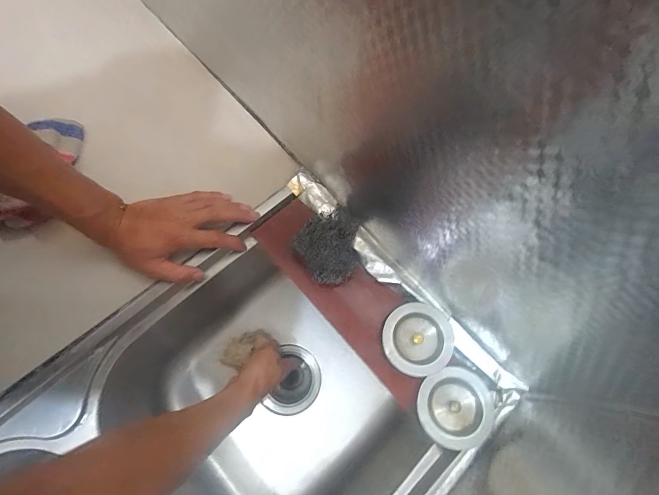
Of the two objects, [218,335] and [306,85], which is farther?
[218,335]

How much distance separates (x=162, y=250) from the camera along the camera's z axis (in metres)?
0.408

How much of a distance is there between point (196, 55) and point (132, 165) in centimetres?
21.9

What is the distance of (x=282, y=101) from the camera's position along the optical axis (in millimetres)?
397

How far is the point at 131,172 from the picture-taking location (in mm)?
593

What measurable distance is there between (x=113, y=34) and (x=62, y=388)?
0.621 meters

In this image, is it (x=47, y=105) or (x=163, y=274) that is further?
(x=47, y=105)

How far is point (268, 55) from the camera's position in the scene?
0.342 metres

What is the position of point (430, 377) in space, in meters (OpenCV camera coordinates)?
(0.121, 0.155, 0.402)

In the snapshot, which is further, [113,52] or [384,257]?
[113,52]

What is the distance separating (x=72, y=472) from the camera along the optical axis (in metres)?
0.269

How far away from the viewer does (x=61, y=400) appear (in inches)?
15.26

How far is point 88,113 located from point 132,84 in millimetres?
93

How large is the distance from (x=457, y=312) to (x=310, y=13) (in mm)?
358

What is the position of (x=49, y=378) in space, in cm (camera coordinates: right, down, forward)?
(-32.4, 15.1, 38.9)

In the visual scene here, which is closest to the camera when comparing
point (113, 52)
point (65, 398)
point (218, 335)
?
point (65, 398)

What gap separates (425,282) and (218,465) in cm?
41.7

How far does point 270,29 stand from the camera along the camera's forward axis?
311 millimetres

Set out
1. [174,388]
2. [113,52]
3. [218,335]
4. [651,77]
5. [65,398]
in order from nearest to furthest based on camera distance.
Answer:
[651,77] < [65,398] < [174,388] < [218,335] < [113,52]

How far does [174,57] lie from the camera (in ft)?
1.889

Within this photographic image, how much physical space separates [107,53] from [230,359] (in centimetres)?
60.2

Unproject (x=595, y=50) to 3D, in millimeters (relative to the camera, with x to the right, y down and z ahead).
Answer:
(222, -165, 280)

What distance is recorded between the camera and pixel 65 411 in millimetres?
387
